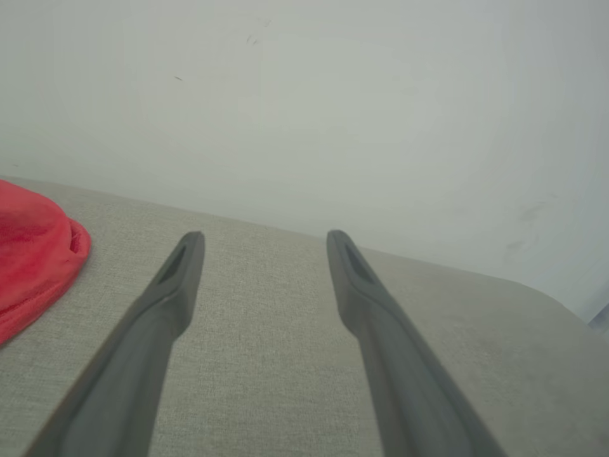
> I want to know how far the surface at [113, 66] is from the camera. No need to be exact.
46 centimeters
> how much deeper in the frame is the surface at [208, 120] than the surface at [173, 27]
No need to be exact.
8 centimeters
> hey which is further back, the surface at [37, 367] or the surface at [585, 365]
the surface at [585, 365]
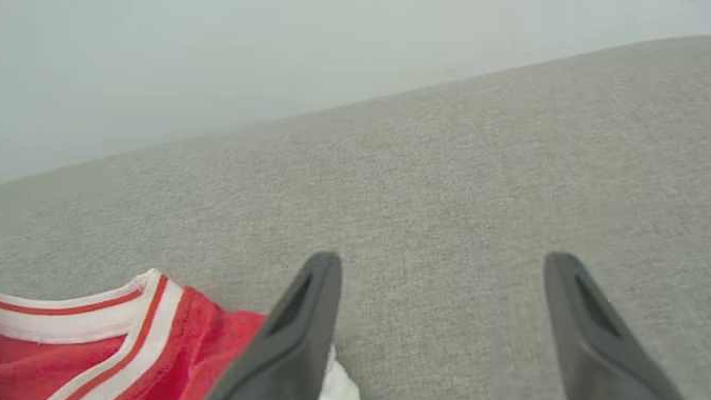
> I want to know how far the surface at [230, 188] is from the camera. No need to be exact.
36 centimeters
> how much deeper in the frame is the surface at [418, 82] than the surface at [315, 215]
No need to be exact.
29 centimeters
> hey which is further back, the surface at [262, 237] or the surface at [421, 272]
the surface at [262, 237]
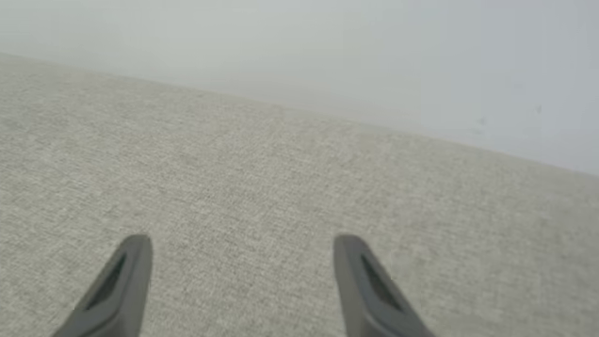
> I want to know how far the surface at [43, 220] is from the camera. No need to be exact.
18 centimeters
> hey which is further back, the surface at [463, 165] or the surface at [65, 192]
the surface at [463, 165]
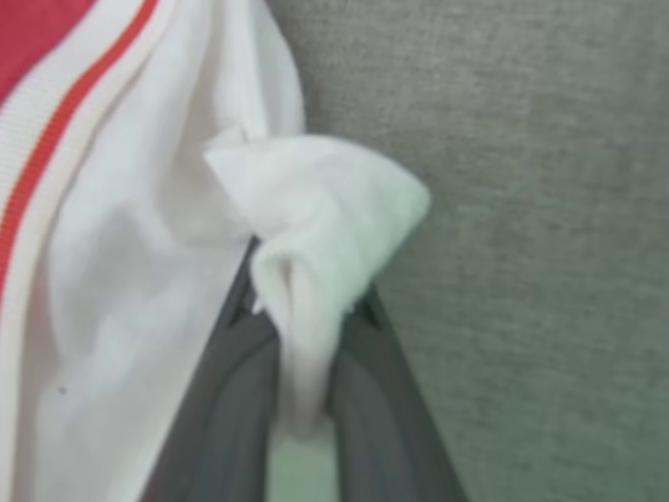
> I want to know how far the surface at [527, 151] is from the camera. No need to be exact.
10 centimeters
